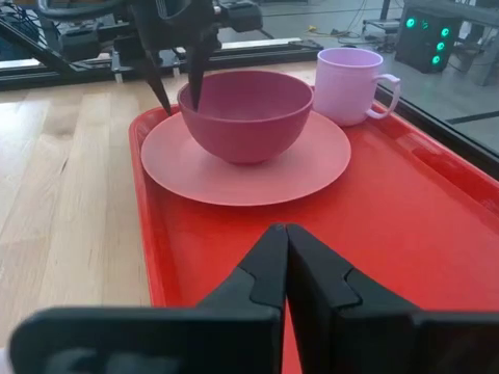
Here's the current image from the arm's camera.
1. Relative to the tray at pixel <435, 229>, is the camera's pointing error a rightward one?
No.
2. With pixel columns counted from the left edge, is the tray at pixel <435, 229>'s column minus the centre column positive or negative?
Positive.
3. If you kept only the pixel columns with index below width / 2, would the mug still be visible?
No.
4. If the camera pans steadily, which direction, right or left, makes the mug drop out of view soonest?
Left.
